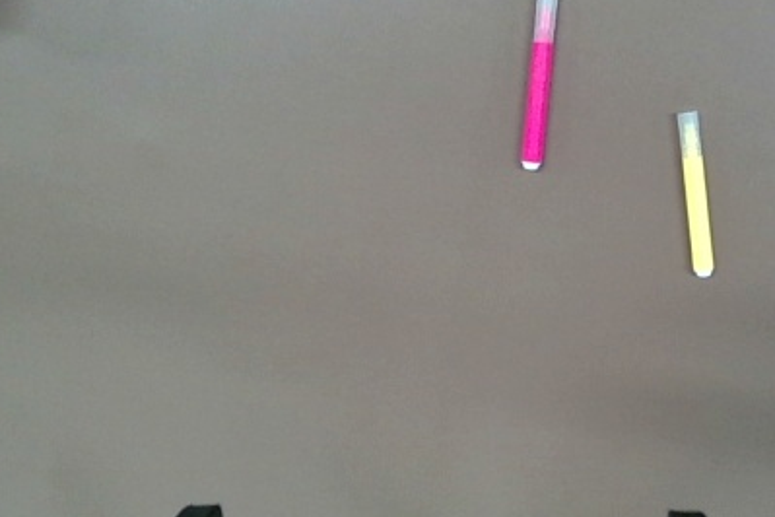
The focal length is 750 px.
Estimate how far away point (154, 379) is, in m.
0.67
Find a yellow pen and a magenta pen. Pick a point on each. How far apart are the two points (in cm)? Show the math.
Yellow pen: at (696, 195), depth ≈ 59.1 cm
Magenta pen: at (537, 82), depth ≈ 57.9 cm
Difference across the image ≈ 15.2 cm
Depth difference = 59.1 − 57.9 = 1.2 cm
Straight-line distance = √(difference across the image² + depth difference²) = √(15.2² + 1.2²) = 15.2 cm
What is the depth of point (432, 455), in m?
0.67
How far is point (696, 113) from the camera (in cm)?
58.2
